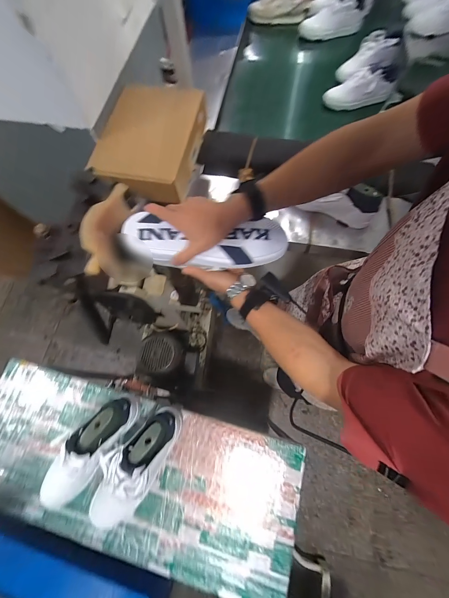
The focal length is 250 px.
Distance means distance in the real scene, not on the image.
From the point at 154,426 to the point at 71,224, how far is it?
17.79 inches

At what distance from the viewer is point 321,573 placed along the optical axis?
1007mm

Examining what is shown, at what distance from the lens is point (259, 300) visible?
0.467 meters

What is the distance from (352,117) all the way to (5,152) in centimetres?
127.3

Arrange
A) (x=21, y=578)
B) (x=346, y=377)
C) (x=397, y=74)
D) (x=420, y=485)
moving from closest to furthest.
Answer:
(x=420, y=485) < (x=346, y=377) < (x=21, y=578) < (x=397, y=74)

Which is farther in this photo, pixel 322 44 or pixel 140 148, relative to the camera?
pixel 322 44

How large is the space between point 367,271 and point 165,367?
2.446ft

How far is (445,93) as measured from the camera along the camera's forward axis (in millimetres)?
241

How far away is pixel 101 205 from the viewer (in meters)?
0.450

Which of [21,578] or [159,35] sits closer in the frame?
[21,578]

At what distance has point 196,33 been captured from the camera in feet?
3.064

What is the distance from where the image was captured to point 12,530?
567mm

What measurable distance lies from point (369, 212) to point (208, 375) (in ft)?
3.282

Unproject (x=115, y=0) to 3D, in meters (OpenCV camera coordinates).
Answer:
(-0.312, -0.854, 0.711)

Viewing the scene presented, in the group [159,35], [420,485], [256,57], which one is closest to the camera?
[420,485]

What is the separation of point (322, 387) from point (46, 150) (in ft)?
3.143

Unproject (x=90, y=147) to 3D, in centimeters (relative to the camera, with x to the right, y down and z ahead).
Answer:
(-38.4, -43.4, 71.1)

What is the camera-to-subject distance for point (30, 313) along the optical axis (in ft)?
4.668

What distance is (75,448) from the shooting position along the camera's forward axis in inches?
20.27

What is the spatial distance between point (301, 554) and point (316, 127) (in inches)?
69.99

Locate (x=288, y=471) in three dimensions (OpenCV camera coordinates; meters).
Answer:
(0.154, 0.411, 0.593)

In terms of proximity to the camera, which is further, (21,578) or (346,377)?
(21,578)

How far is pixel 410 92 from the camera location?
3.132ft
